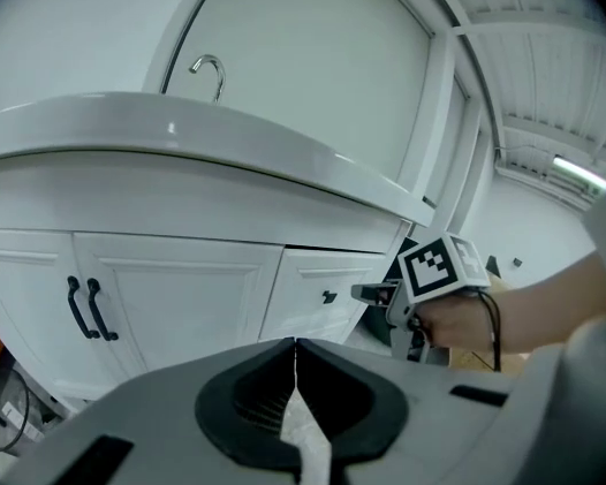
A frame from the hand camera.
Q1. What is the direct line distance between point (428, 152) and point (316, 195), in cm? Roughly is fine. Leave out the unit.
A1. 147

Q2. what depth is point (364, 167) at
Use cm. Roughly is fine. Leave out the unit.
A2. 23

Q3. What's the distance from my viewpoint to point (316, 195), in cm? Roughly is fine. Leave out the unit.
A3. 26

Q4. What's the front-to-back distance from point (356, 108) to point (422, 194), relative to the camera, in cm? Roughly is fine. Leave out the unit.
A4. 39

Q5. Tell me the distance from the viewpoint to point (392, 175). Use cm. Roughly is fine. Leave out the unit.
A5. 130

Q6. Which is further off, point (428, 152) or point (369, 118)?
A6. point (428, 152)

